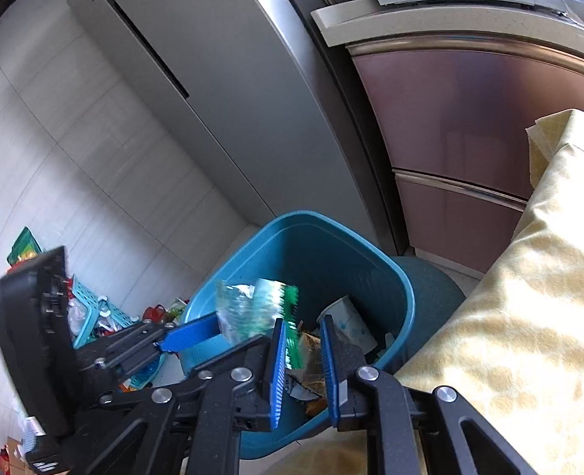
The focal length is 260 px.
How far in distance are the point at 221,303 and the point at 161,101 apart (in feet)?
3.366

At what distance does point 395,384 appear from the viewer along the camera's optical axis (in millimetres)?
67

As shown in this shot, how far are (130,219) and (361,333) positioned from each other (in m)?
1.197

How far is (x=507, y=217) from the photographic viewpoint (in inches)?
16.58

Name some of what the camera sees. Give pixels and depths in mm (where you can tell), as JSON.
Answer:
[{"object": "paper cup", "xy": [349, 320], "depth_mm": 309}, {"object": "yellow cloth", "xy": [529, 329]}]

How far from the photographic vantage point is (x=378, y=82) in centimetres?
42.4

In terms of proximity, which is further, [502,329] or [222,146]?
[222,146]

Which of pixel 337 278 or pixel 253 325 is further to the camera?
pixel 337 278

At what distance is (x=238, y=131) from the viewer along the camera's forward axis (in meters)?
0.728

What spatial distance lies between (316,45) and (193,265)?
126.4 cm

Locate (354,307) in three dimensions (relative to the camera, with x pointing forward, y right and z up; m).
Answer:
(0.318, 0.081, -0.089)

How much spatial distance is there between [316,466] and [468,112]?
512 millimetres

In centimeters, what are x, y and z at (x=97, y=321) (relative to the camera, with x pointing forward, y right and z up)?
(85.3, -86.5, -34.0)

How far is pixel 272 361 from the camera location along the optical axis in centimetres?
8.4

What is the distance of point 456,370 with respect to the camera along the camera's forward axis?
74 millimetres

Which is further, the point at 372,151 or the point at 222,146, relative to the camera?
the point at 222,146

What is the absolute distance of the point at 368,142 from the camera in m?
0.568

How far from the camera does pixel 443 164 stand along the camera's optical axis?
0.475 m
